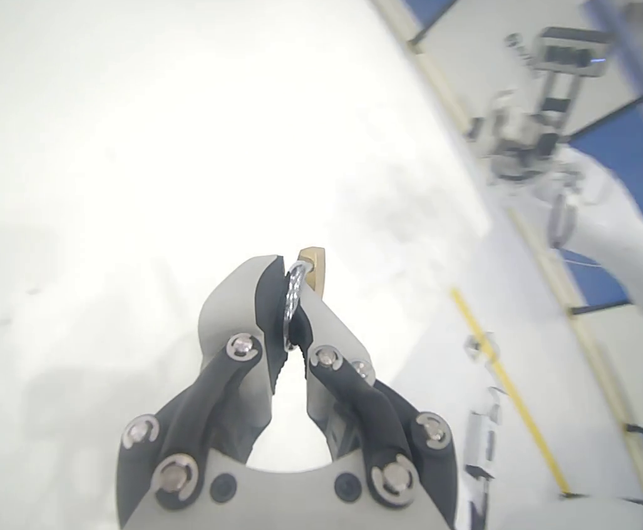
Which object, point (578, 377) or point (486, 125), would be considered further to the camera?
point (578, 377)

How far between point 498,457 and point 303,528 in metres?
2.010

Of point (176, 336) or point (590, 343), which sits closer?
point (176, 336)

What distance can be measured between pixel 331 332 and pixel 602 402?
3958 mm

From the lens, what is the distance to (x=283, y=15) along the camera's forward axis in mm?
444

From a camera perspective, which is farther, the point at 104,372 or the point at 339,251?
the point at 339,251

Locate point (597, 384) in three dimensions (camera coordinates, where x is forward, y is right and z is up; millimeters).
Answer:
(2837, 2638, -1133)

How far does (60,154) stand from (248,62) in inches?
9.97

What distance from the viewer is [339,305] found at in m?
0.327

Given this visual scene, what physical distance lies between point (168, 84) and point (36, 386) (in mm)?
282

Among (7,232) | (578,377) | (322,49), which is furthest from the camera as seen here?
(578,377)

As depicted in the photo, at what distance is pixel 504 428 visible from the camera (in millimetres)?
1666

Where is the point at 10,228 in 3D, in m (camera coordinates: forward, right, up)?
(0.171, -0.202, 0.025)

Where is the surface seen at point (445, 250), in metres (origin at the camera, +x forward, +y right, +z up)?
(0.530, 0.211, 0.024)

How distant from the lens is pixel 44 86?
0.691 feet

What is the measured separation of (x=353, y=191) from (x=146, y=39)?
28.2 cm

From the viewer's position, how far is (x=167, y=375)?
0.662 ft

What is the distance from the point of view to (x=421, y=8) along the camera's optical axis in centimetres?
266.4

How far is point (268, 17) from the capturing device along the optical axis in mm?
421

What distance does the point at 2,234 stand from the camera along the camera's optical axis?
167 mm

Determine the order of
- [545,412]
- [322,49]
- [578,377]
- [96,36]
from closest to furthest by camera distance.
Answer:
1. [96,36]
2. [322,49]
3. [545,412]
4. [578,377]

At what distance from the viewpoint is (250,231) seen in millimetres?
284

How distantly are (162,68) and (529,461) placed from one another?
7.897 feet
